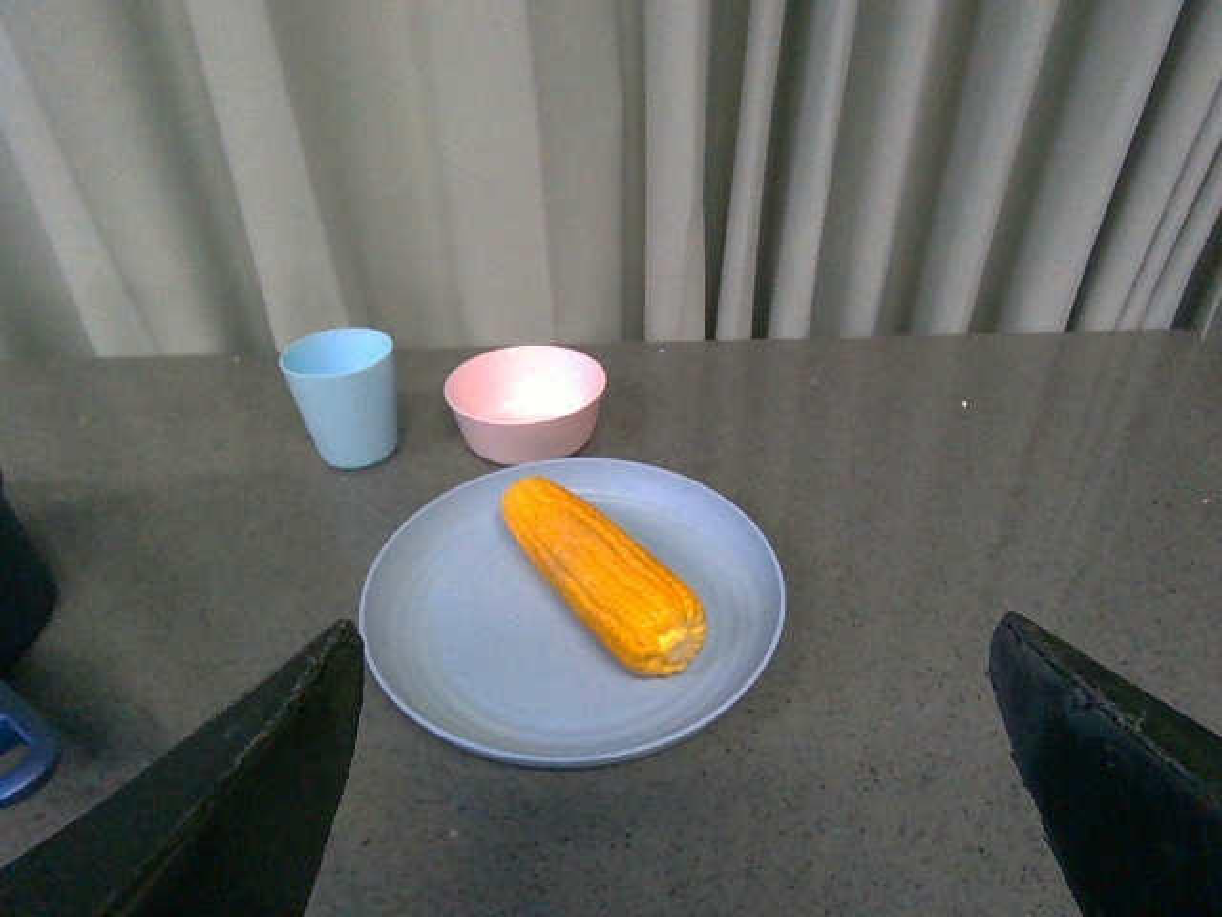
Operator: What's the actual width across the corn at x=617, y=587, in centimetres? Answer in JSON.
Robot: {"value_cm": 4.7}
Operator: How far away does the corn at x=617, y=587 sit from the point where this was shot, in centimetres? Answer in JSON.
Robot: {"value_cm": 37.9}
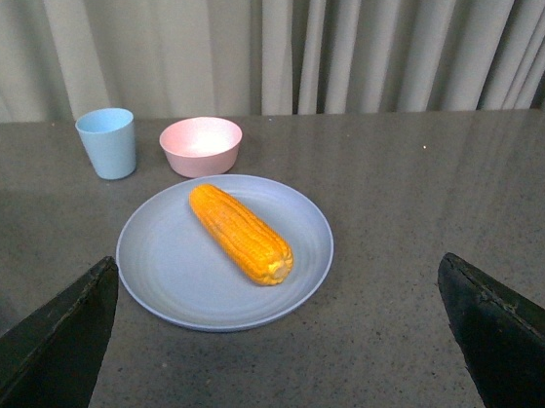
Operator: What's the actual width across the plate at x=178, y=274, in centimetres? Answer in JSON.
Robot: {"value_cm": 21.9}
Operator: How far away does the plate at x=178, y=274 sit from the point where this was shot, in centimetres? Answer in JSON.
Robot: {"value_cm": 39.8}
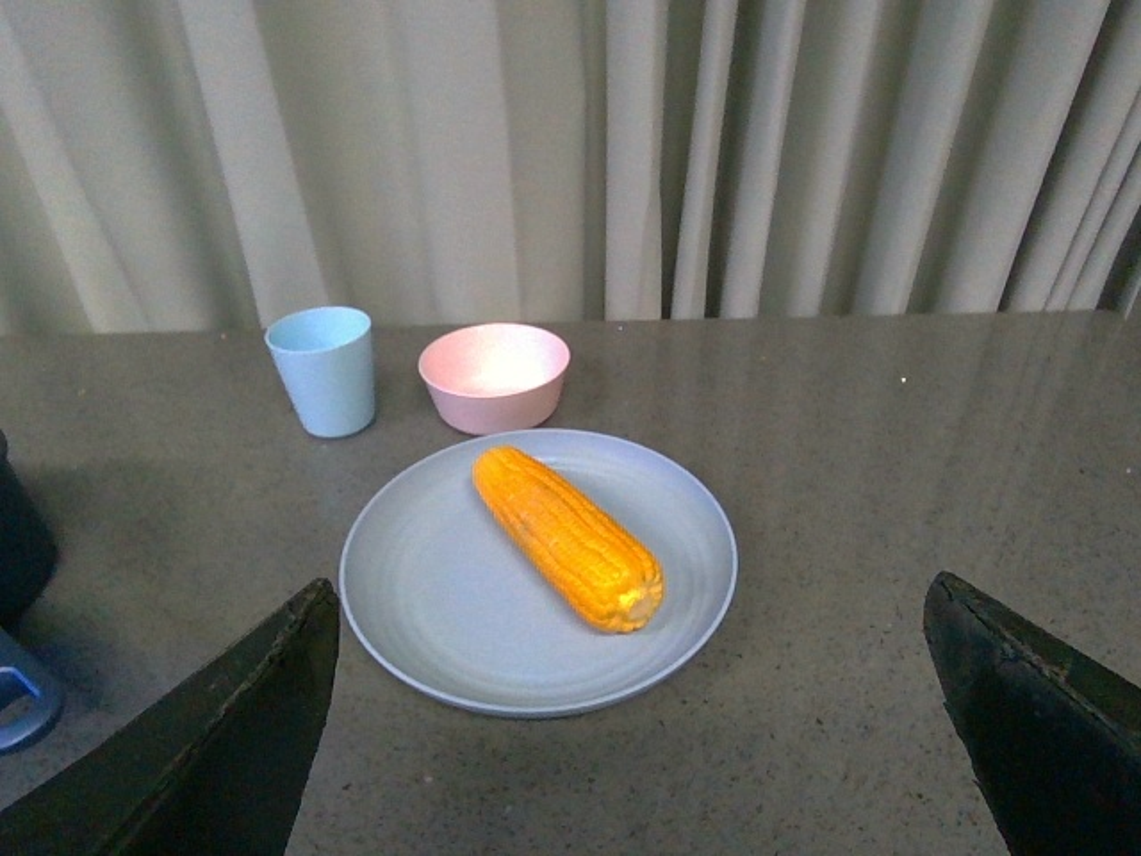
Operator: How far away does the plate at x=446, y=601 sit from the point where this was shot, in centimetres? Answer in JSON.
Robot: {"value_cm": 40.3}
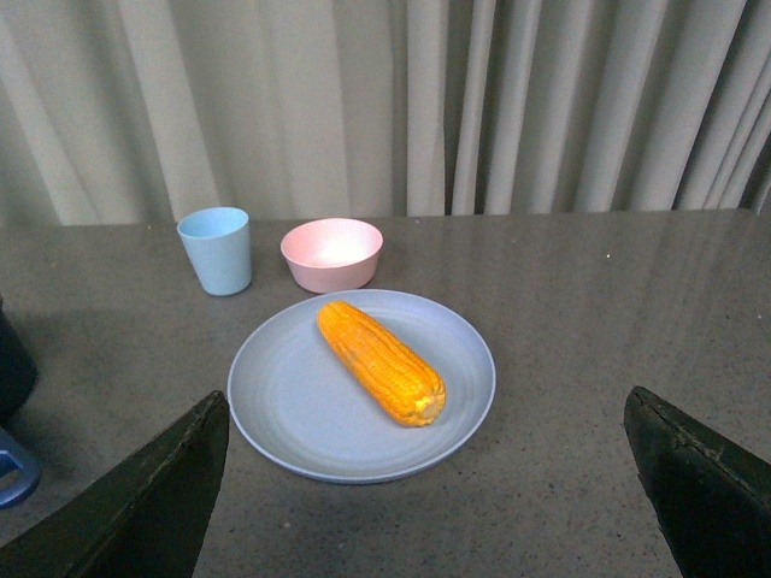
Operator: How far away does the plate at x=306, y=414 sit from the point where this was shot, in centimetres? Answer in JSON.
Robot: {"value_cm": 39.6}
